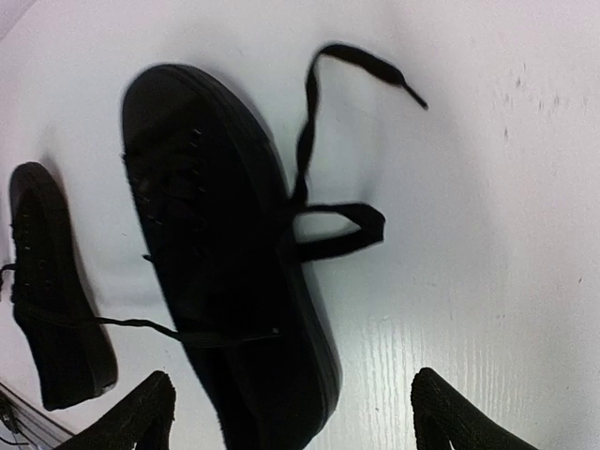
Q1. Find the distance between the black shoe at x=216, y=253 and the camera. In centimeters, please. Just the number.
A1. 15.7

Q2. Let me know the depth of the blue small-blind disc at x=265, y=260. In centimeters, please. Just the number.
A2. no blue small-blind disc in this image

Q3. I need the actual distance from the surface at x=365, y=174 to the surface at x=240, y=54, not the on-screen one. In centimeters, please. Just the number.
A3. 12.2

